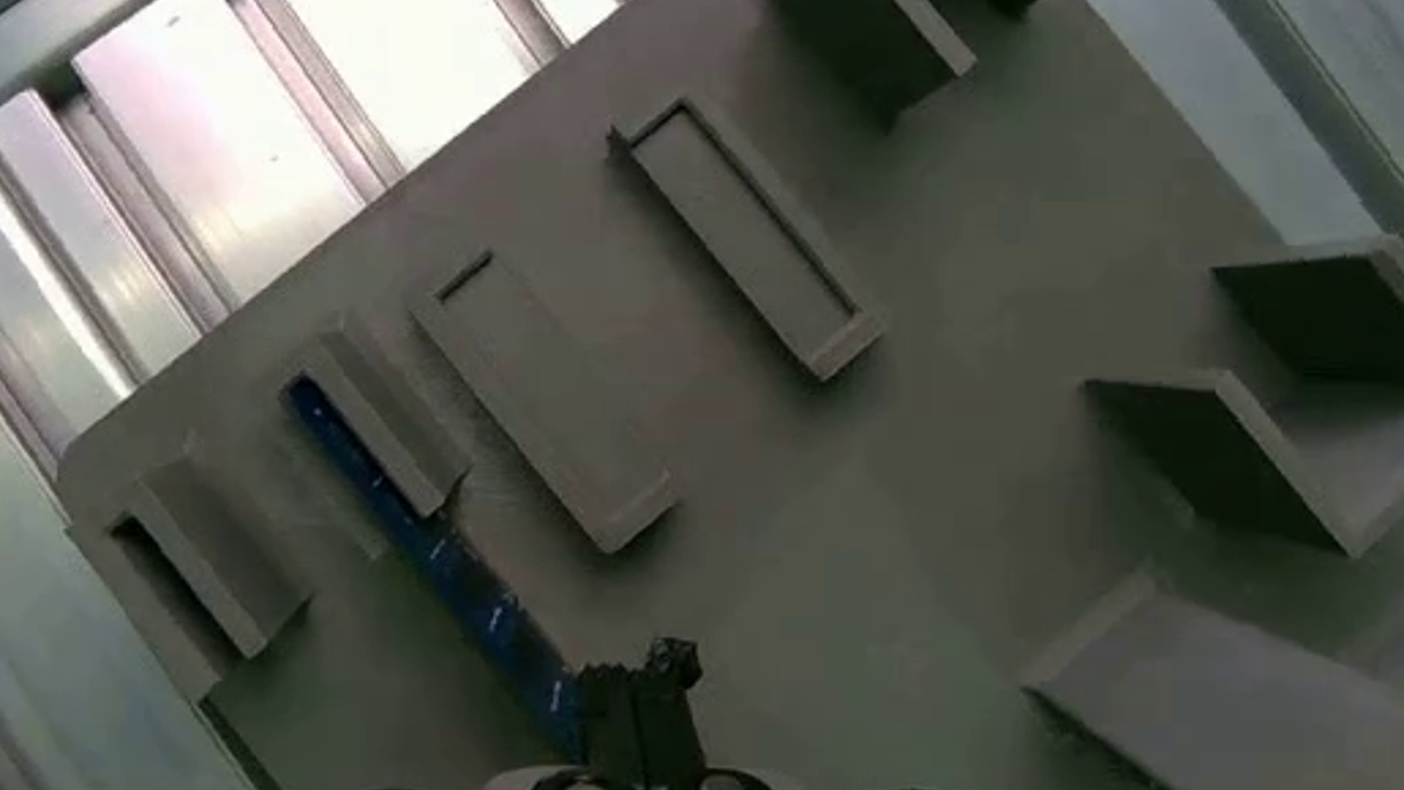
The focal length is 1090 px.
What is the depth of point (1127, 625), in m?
0.190
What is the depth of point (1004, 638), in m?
0.197
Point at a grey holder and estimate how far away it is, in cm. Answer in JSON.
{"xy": [699, 162], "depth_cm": 19.0}
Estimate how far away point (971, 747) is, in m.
0.196
